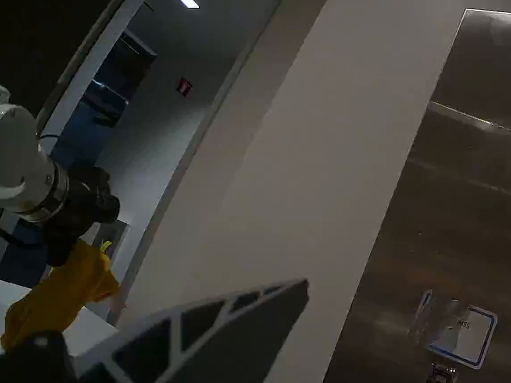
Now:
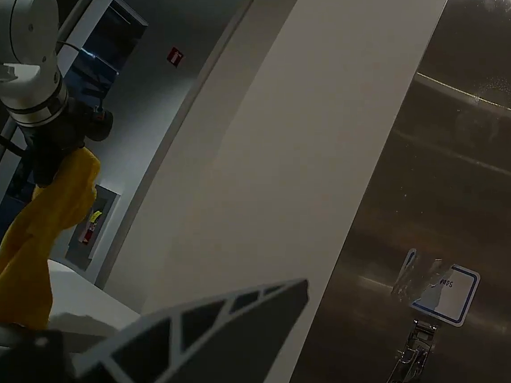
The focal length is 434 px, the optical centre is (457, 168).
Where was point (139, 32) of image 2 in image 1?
[148, 62]
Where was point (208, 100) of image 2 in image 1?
[219, 135]
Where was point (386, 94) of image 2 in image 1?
[397, 130]
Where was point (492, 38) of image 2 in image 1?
[502, 73]
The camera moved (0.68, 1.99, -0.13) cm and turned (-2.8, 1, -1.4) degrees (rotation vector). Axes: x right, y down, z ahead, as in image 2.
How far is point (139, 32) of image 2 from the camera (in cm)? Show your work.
In image 1: (148, 62)
Lens distortion: too large to triangulate
Depth by eye ≈ 365.4 cm
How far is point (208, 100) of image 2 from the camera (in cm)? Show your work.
In image 1: (219, 135)
Lens distortion: too large to triangulate
Depth by eye ≈ 106.7 cm
